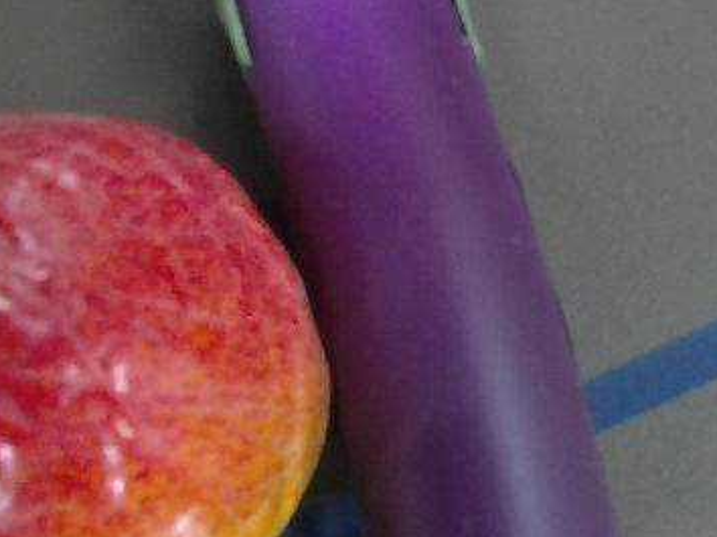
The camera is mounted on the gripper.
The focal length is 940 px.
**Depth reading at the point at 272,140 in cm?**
15.5

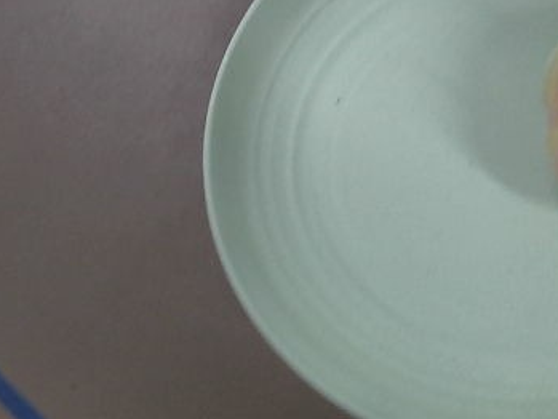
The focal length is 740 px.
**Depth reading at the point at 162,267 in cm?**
32.1

